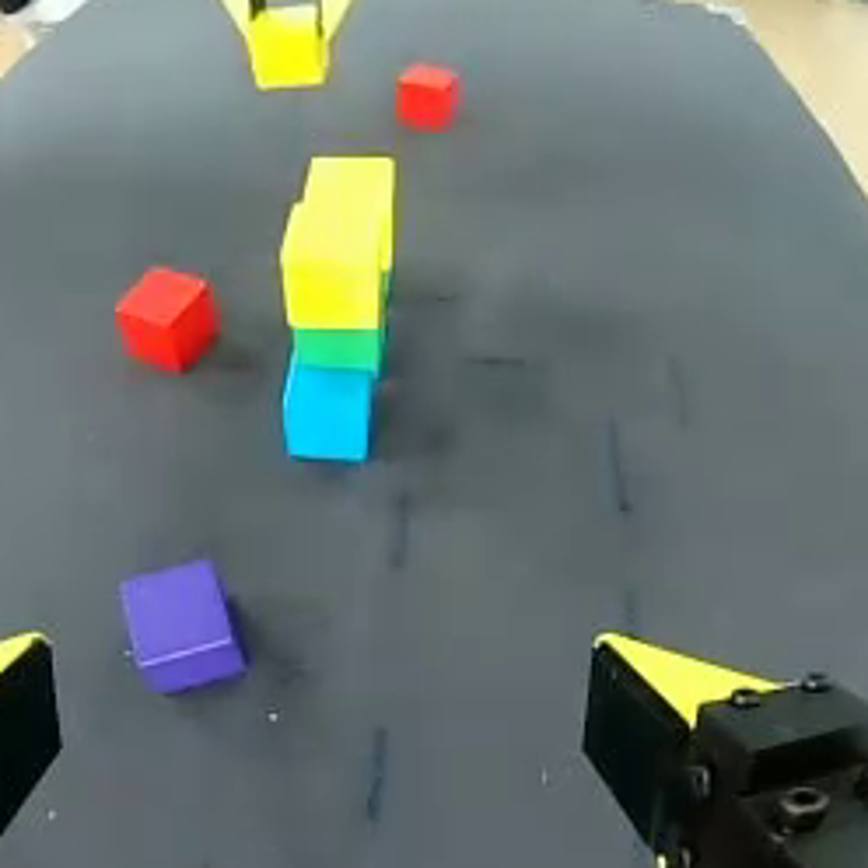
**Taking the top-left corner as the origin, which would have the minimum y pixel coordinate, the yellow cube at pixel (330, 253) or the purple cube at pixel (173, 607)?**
the yellow cube

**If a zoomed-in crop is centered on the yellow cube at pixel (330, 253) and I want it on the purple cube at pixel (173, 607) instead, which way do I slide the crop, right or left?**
left

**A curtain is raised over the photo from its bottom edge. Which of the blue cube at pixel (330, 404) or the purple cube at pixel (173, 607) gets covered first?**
the purple cube

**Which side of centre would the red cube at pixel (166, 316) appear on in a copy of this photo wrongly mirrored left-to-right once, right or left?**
right

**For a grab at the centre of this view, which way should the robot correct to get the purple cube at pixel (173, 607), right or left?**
left

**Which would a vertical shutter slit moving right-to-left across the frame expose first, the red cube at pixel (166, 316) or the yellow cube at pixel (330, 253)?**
the yellow cube

